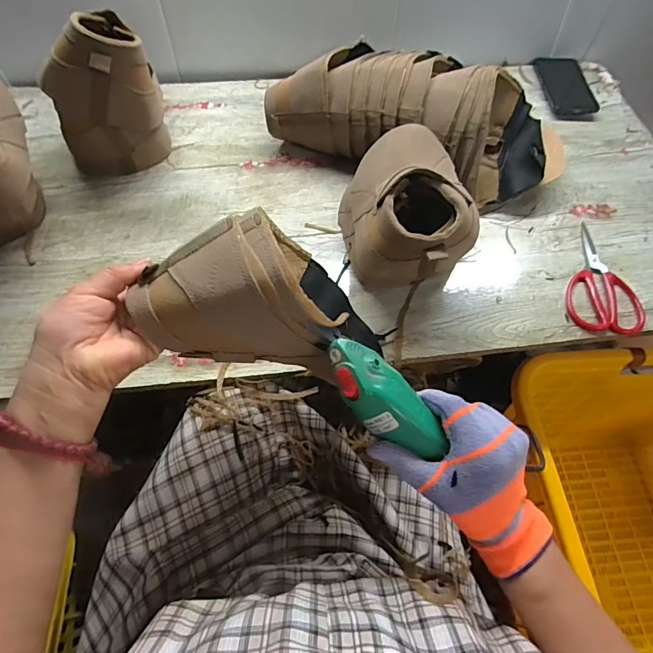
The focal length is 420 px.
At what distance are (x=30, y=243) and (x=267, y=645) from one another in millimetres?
614

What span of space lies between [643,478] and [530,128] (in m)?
0.861

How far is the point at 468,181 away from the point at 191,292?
495 millimetres

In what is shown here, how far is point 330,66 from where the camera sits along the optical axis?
24.33 inches

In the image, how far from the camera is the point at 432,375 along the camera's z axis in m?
1.089

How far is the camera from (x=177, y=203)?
2.132 ft

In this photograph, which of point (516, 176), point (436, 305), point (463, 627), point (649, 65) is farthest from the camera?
point (649, 65)

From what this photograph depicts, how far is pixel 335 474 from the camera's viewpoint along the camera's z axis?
51.8 centimetres

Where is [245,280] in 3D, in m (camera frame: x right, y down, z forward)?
(-0.058, -0.032, 0.301)

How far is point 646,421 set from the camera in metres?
0.952

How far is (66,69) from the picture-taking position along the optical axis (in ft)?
1.713

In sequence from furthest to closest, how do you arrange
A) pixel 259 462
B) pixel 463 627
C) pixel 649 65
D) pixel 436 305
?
pixel 649 65
pixel 436 305
pixel 259 462
pixel 463 627

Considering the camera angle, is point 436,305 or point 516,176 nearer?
point 436,305

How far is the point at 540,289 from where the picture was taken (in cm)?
60.2

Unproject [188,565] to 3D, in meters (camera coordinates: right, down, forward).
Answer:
(-0.137, 0.236, 0.419)

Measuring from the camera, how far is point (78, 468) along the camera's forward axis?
305mm

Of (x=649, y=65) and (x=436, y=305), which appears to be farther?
(x=649, y=65)

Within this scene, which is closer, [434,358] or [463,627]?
[463,627]

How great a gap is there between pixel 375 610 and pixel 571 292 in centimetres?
50.2

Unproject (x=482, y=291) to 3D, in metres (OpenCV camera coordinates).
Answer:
(0.217, -0.050, 0.593)

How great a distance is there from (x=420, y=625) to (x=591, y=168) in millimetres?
769

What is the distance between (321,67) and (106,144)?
0.331 meters

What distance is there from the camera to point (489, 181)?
0.671 m
